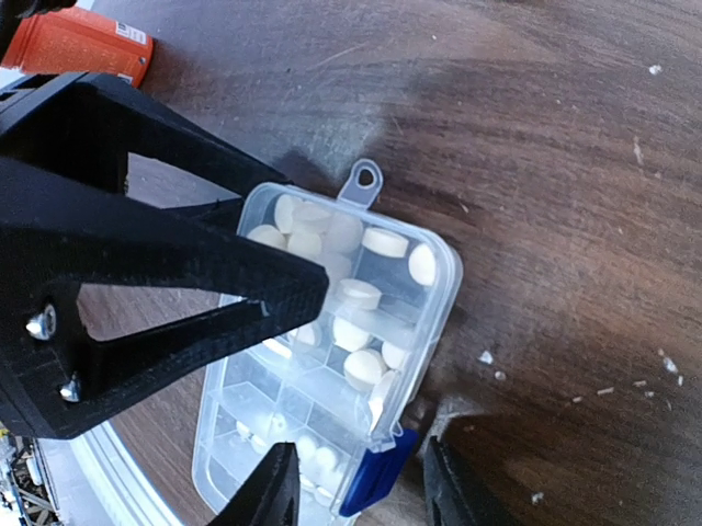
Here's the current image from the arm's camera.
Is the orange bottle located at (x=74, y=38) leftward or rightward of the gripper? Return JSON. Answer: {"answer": "left"}
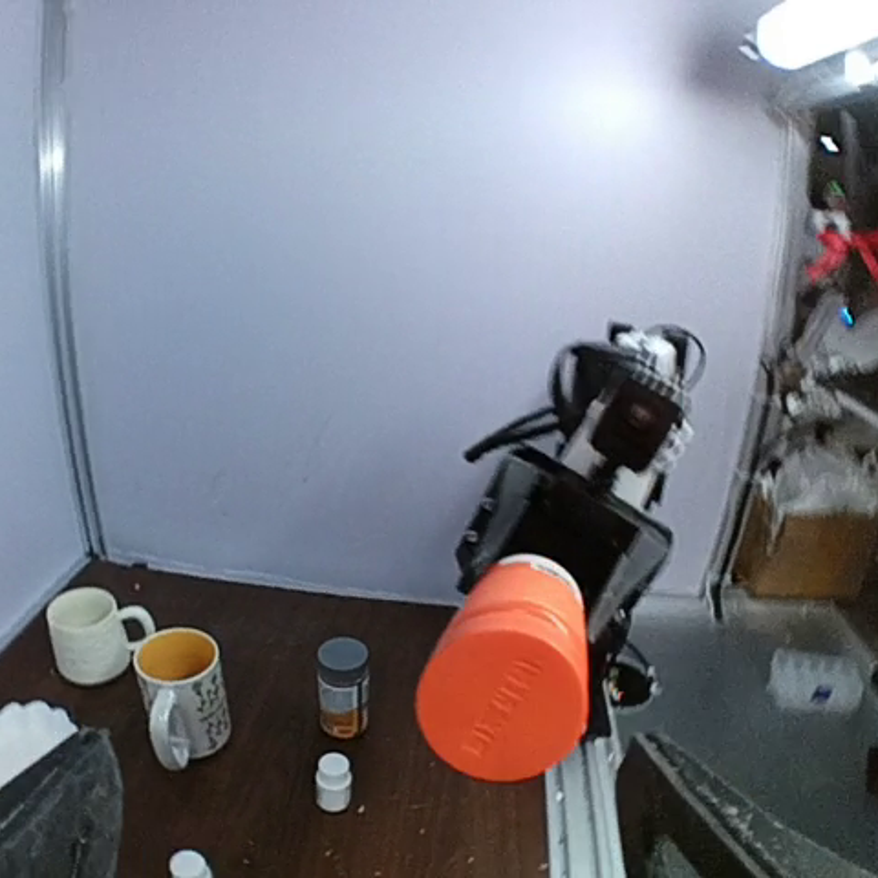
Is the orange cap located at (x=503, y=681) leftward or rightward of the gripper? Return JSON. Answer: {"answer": "right"}
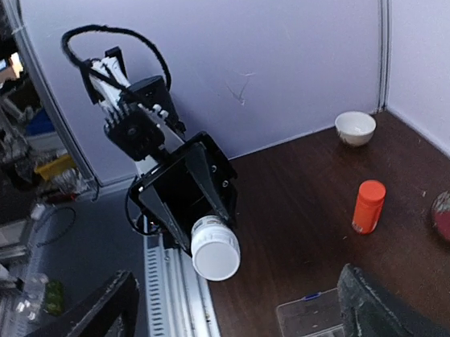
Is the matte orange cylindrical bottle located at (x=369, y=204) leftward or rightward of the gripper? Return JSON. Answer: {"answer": "right"}
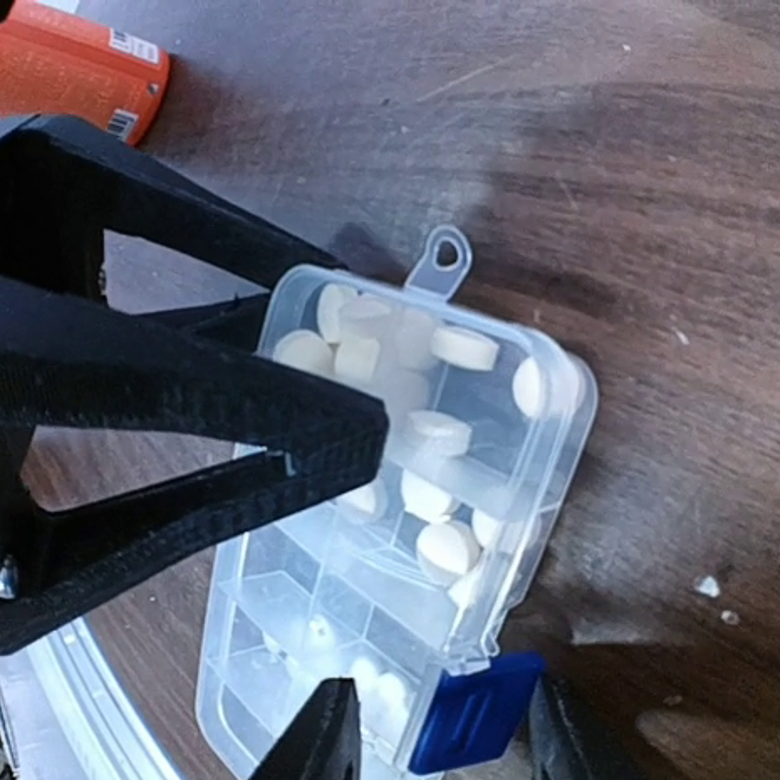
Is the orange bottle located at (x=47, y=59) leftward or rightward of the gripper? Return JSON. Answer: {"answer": "left"}
